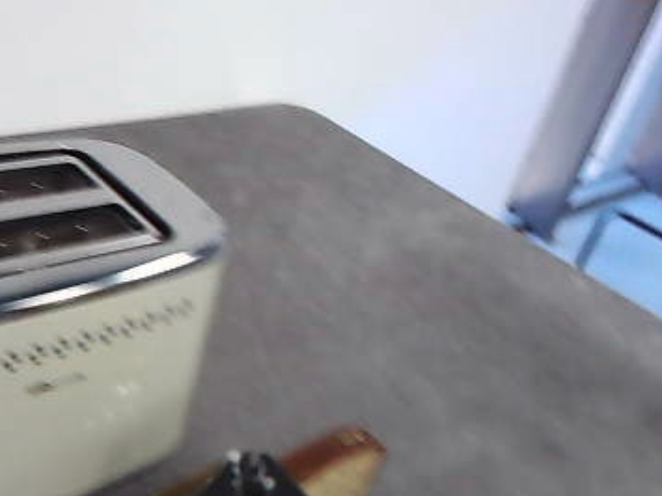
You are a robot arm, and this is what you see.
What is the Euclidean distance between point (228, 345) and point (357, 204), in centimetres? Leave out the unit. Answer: 34.2
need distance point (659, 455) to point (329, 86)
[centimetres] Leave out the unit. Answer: 77.0
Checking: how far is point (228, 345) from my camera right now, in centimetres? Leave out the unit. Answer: 68.6
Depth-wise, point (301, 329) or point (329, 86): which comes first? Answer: point (301, 329)
